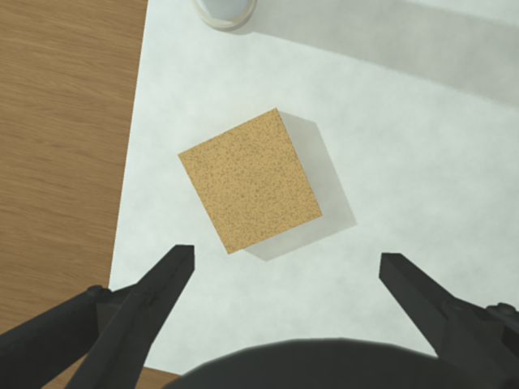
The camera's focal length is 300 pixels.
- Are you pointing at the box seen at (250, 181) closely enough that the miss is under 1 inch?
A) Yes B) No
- B
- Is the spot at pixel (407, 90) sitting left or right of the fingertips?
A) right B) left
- A
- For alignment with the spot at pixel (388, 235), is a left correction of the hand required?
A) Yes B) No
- B
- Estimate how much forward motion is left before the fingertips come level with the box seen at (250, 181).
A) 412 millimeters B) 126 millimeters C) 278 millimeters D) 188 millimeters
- C
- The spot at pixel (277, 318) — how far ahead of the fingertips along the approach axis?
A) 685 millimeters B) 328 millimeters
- B
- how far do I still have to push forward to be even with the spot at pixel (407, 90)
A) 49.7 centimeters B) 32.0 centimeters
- B
